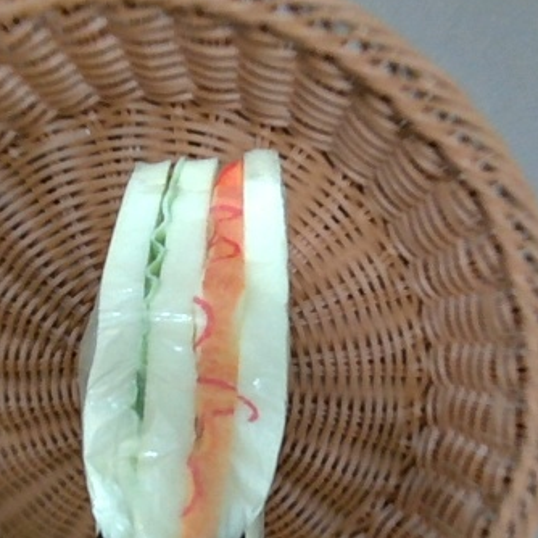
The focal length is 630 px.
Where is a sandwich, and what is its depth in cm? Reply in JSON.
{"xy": [189, 389], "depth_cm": 14.4}
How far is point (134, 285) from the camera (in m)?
0.152
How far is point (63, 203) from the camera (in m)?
0.247
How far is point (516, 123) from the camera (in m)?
0.245
